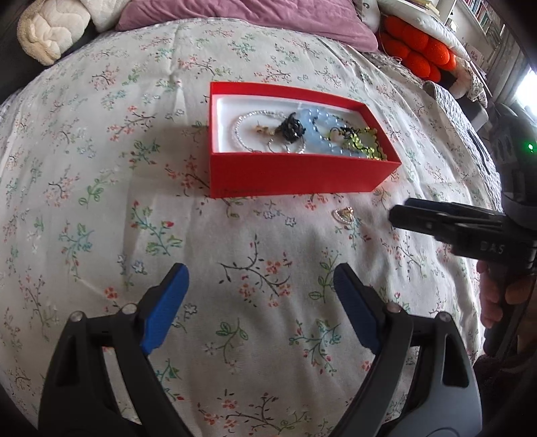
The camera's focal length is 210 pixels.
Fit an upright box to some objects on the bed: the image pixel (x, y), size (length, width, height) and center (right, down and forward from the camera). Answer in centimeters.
1. red box: [232, 174], [17.9, 10.2, 4.7], [3.5, -7.6, 18.5] cm

